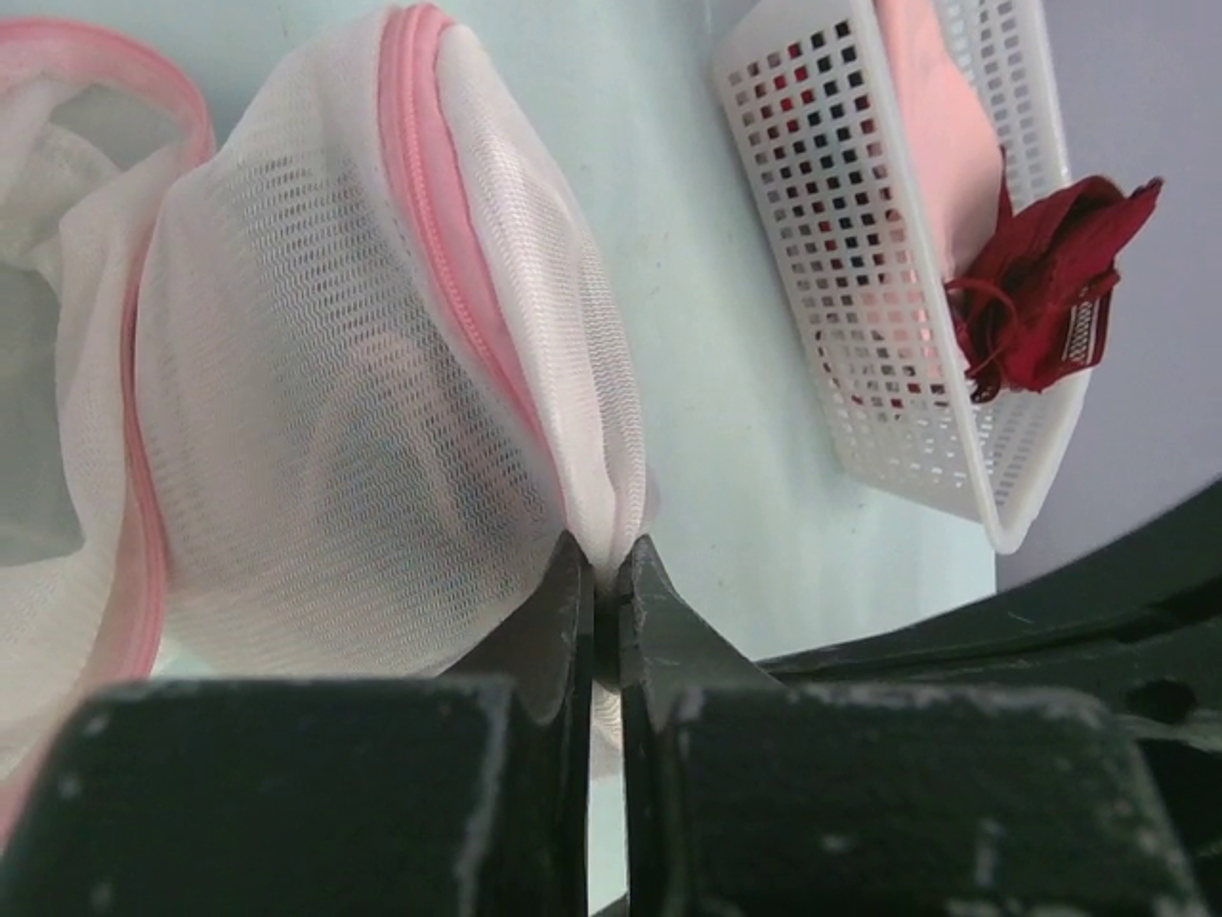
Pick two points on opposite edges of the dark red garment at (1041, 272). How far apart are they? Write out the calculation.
Physical size ≈ 12.6 cm
Endpoints: (1000, 390), (1072, 186)
Size in pixels = sqrt((1072 - 1000)^2 + (390 - 186)^2) = 216 px
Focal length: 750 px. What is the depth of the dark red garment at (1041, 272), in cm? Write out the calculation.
Depth = focal length * physical size / size in pixels = 750 * 12.6 / 216 = 43.8 cm
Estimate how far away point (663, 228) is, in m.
0.369
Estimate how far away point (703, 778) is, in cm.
3.2
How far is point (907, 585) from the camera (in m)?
0.561
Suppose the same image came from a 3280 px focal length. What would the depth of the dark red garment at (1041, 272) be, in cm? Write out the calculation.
Depth = focal length * physical size / size in pixels = 3280 * 12.6 / 216 = 191.3 cm
